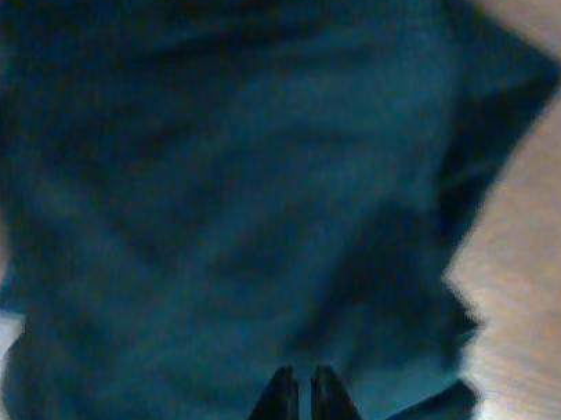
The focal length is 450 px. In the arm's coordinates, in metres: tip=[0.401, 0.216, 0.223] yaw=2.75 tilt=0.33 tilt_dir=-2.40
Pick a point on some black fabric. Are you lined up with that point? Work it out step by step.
Black fabric: pixel (263, 130)
Spot straight below the gripper: (261, 224)
Gap right in the picture: about -0.005 m
Gap up in the picture: about 0.059 m
Picture right, in the arm's axes = (cos(yaw), sin(yaw)) = (cos(2.75), sin(2.75)) = (-0.924, 0.382)
Picture up, in the arm's axes = (-sin(yaw), cos(yaw)) = (-0.382, -0.924)
Move = gap right * picture right + gap up * picture up = -0.005 * (-0.924, 0.382) + 0.059 * (-0.382, -0.924) = (-0.018, -0.056) m
Goal = tip + move = (0.401, 0.216) + (-0.018, -0.056) = (0.383, 0.160) m
Distance to move = sqrt((-0.018)^2 + (-0.056)^2) = 0.059 m
Lined up (within 0.02 m)? 0.059 >= 0.02, so no
